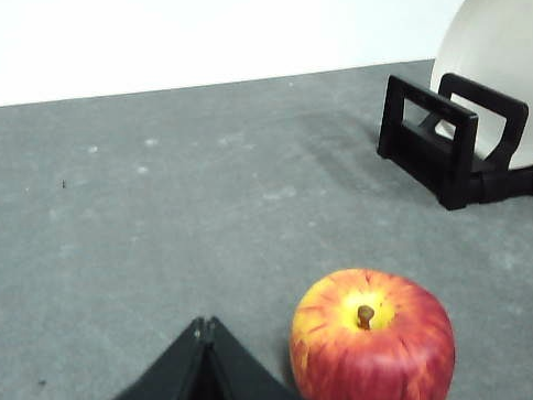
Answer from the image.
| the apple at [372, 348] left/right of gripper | Right |
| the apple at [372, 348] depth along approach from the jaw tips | 6.0 cm |
